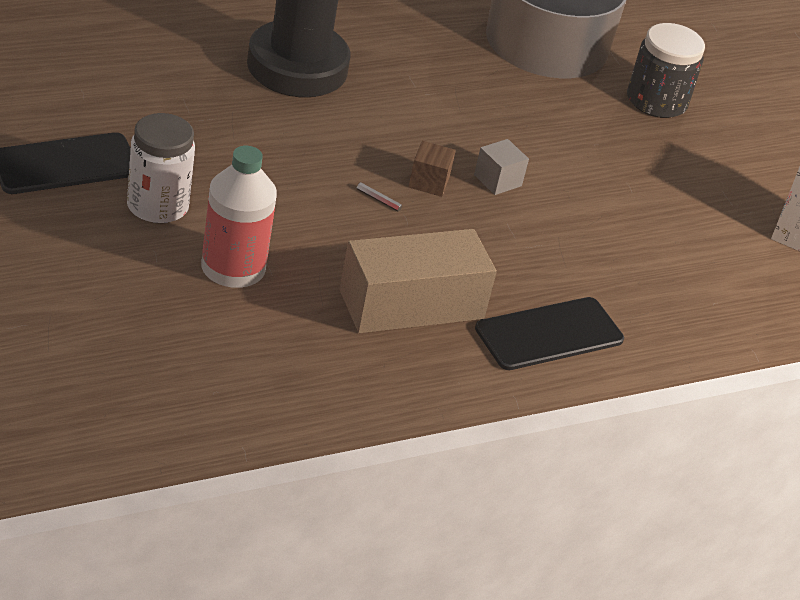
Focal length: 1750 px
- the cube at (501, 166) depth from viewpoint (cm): 202
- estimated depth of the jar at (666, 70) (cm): 217
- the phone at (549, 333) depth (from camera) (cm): 187
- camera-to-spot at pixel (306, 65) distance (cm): 212
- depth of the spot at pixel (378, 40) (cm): 225
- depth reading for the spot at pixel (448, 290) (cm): 183
